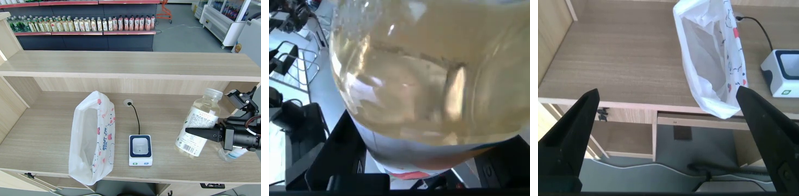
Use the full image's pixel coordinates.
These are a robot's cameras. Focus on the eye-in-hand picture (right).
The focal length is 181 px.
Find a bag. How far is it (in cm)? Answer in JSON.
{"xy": [713, 60], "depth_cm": 51.1}
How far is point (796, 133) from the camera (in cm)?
8.3
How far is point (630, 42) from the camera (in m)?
0.571
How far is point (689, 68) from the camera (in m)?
0.415
